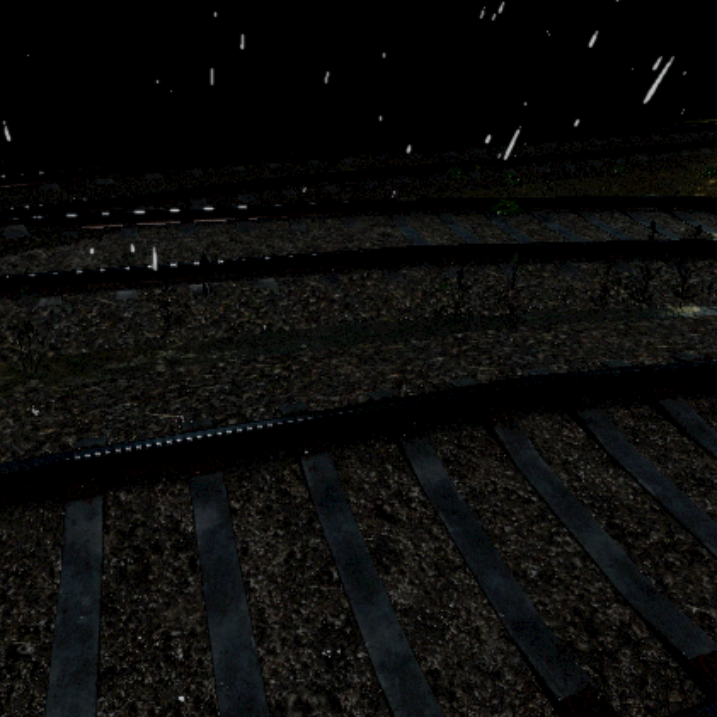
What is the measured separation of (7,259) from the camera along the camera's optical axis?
6098mm

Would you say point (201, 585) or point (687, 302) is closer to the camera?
point (201, 585)

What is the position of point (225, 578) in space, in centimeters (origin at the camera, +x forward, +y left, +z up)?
(283, 68, -109)

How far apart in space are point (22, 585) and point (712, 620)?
336 centimetres

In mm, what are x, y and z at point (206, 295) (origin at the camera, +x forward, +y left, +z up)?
(5089, 1461, 622)

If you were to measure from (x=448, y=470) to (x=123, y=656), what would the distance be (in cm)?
207

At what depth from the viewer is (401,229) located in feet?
25.6

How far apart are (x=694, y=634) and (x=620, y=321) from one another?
3.77 m

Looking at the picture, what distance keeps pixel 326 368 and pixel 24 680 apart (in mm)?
2859

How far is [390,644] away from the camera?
263 cm

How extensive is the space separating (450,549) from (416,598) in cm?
38

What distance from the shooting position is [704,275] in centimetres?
689

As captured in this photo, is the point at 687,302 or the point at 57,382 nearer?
the point at 57,382

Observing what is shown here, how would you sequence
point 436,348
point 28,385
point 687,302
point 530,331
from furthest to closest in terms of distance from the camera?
point 687,302
point 530,331
point 436,348
point 28,385

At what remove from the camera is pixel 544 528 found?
330 cm

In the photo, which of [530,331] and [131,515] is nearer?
[131,515]

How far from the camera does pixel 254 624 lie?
2.67 meters

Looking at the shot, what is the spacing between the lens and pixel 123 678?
94.8 inches

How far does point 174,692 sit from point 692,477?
3275 millimetres

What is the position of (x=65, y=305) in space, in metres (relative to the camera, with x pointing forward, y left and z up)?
(5.19, 2.92, 0.54)

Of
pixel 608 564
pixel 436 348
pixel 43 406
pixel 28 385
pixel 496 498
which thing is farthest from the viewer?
pixel 436 348

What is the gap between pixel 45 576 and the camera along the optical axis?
9.07ft

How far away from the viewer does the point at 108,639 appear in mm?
2537
